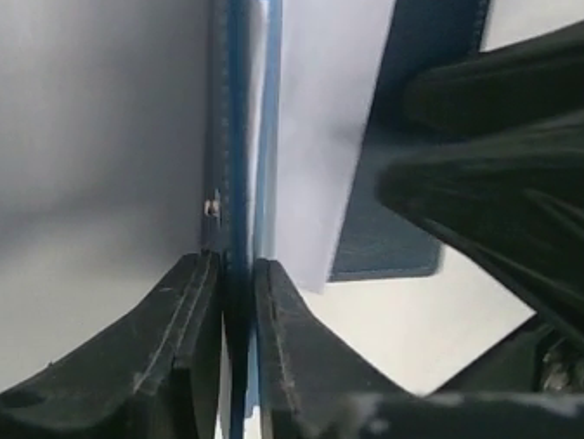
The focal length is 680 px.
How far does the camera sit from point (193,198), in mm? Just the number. 202
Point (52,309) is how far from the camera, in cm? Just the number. 18.3
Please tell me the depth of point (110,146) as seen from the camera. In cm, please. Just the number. 17.6
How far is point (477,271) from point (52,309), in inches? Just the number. 9.0
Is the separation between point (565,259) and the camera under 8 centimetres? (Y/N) N
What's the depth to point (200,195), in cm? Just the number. 20.4
